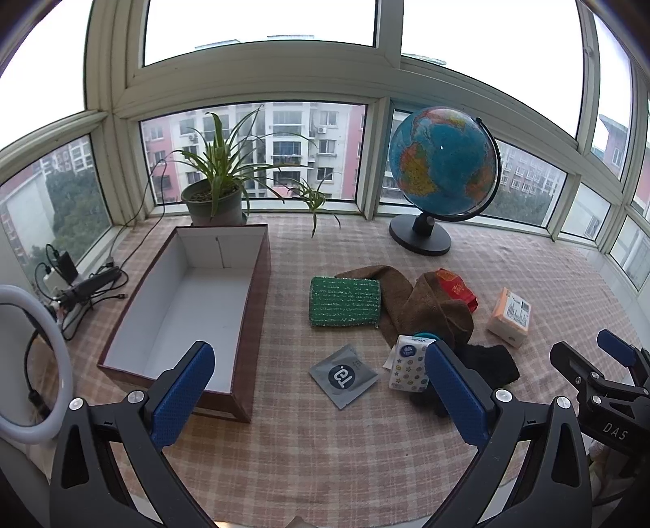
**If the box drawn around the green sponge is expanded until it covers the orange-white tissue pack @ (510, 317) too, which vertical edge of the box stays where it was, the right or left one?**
Left.

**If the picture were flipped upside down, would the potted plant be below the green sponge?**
Yes.

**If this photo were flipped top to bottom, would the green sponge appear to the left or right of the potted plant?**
Right.

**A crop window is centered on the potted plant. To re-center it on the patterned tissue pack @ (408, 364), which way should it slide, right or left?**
Right.

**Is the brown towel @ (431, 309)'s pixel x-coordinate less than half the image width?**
No.

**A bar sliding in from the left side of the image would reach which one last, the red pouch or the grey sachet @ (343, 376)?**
The red pouch.

